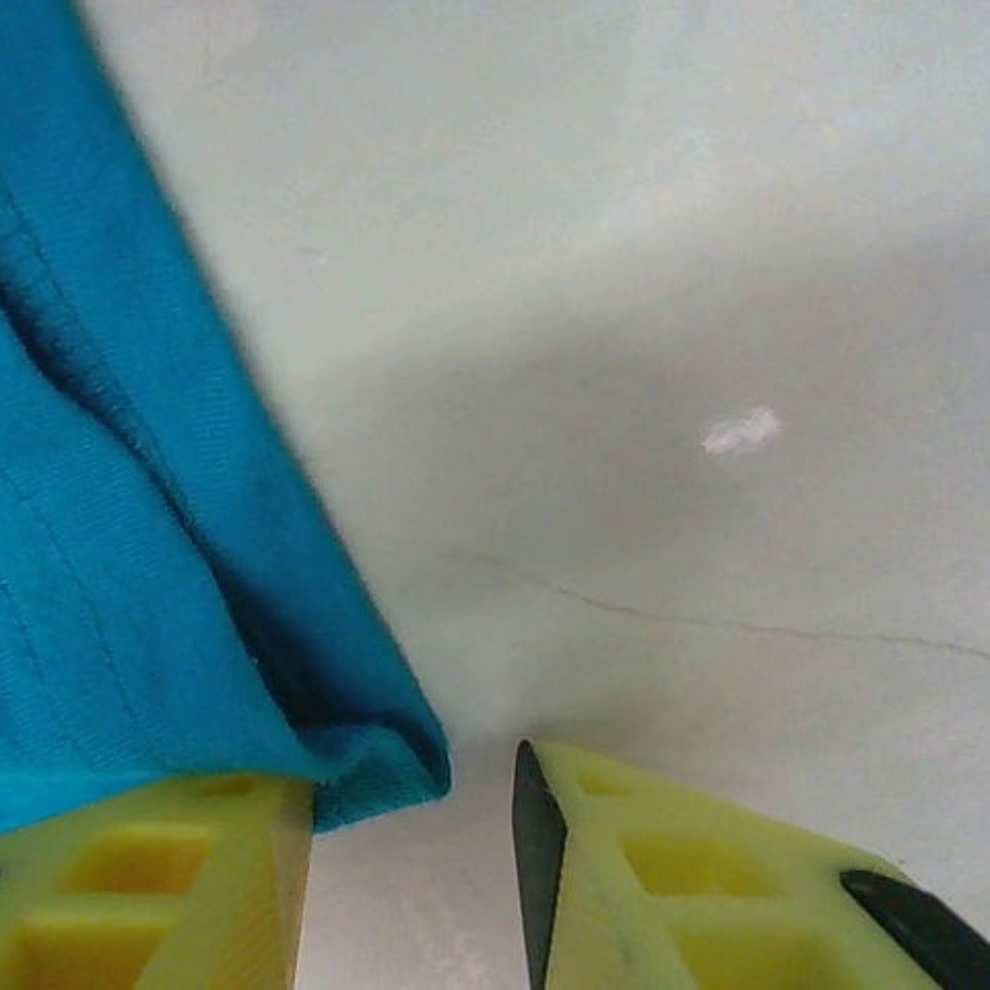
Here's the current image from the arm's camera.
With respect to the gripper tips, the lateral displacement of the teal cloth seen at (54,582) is 37 millimeters left.
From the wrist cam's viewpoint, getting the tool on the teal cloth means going up.
